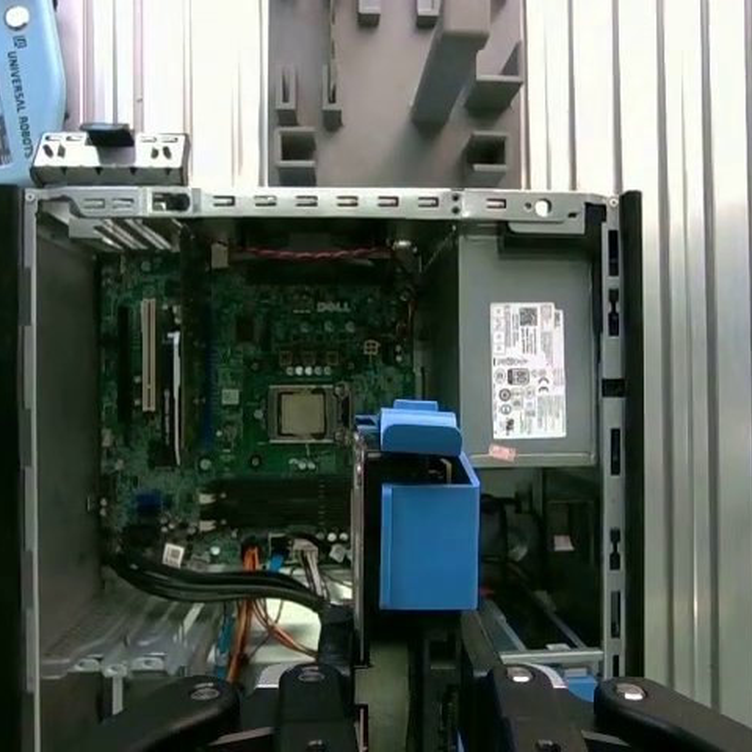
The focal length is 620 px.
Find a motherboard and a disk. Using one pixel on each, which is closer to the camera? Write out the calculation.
Motherboard: at (282, 392), depth ≈ 48.1 cm
Disk: at (428, 533), depth ≈ 12.1 cm
Comparison: 12.1 < 48.1
Closer to the camera: disk
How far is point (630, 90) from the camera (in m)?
0.521
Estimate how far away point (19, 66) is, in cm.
45.5
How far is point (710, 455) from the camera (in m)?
0.525
